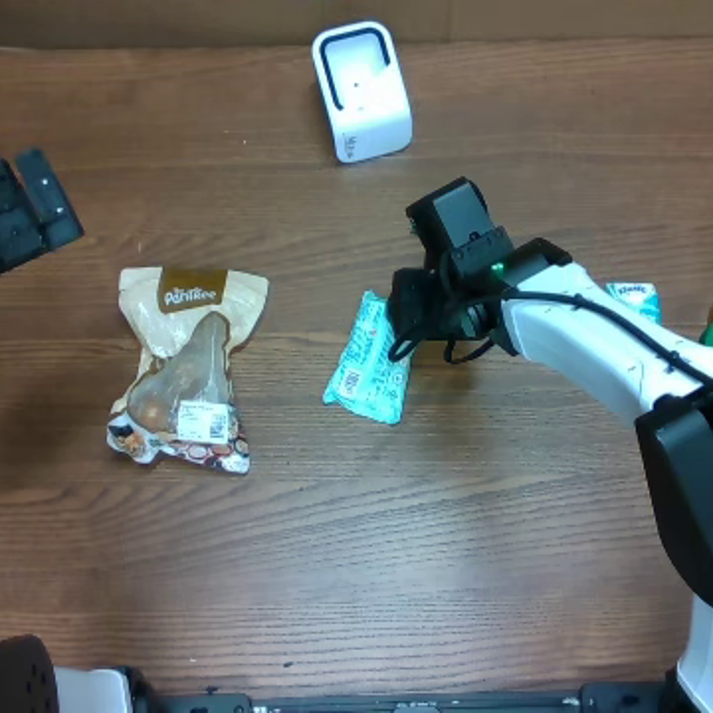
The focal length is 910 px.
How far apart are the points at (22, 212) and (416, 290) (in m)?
0.36
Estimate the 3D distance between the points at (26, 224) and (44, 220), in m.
0.02
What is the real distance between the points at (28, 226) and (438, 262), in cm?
31.9
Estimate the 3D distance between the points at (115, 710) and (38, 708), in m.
0.21
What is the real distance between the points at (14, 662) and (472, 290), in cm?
40.0
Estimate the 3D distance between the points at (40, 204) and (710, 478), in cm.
45.8
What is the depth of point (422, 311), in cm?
83.4
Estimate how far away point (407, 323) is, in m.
0.83
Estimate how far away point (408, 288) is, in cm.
83.0
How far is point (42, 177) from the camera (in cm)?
61.3
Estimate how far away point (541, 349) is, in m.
0.63
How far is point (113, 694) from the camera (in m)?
0.66
